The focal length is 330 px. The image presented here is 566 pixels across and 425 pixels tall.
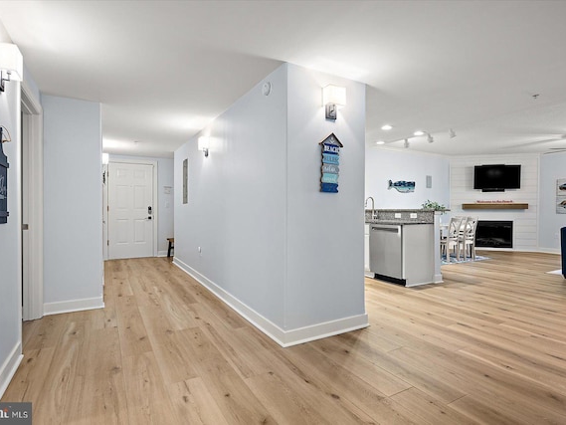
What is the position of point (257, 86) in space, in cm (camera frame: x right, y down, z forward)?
(-25, -123, 321)

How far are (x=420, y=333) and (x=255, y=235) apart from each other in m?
1.75

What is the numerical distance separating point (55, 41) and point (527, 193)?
32.8 feet

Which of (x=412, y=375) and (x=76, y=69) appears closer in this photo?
(x=412, y=375)

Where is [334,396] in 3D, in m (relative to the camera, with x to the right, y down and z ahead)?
(0.31, 1.10, 1.97)

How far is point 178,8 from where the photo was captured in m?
2.00

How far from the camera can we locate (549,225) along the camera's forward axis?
8116mm

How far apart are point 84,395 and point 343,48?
2.91 metres

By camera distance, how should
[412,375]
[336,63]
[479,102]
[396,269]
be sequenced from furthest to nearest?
[396,269], [479,102], [336,63], [412,375]

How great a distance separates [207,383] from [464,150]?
7861 mm

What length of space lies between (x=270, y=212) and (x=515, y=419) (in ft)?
6.92

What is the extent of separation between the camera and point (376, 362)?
2394 mm

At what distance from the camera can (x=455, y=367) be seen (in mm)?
2322

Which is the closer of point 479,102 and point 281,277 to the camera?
point 281,277

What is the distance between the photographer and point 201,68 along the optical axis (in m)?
2.85

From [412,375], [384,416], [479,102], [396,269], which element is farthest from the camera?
[396,269]

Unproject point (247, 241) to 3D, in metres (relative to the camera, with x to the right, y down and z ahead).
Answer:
(-0.37, 0.30, 3.39)

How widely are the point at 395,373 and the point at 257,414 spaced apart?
1003 millimetres

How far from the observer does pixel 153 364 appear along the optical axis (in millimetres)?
2365

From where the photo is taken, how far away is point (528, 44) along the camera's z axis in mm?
2469

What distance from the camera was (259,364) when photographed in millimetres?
2368

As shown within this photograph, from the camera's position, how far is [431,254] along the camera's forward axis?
194 inches

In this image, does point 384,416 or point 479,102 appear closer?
point 384,416
